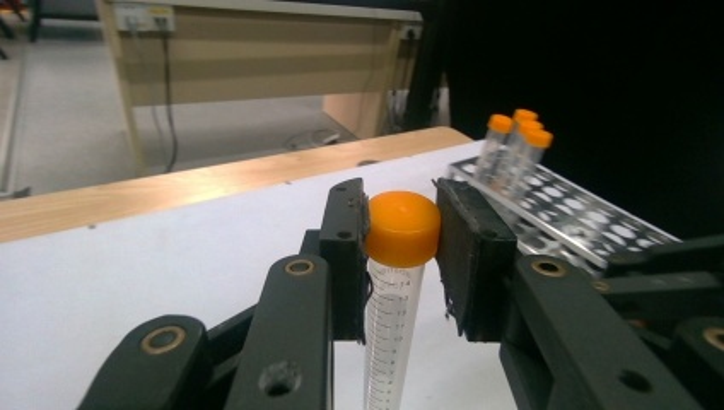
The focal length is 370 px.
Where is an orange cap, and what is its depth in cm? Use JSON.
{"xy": [403, 234], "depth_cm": 9.3}
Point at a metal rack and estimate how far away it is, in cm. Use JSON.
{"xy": [569, 226], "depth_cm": 32.5}
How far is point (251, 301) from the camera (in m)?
0.299
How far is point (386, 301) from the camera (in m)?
0.109
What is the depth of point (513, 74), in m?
1.249
